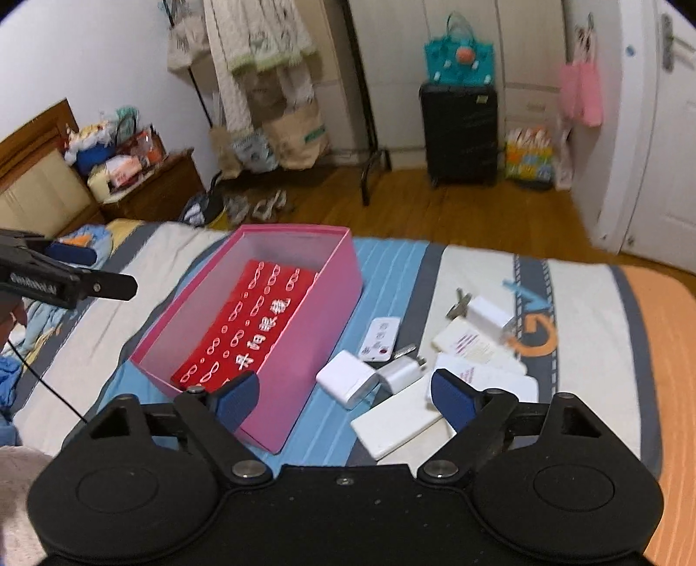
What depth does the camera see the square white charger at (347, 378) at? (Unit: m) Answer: Roughly 0.356 m.
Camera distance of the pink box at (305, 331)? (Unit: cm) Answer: It's roughly 35.2 cm from the lens.
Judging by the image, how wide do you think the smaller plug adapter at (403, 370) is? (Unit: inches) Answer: I'd say 1.3 in.
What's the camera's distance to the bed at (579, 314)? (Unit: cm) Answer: I'd estimate 36.7 cm.
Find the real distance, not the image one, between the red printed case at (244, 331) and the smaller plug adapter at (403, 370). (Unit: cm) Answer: About 23.3 cm.
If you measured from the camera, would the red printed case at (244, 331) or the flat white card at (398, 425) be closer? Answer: Going with the flat white card.
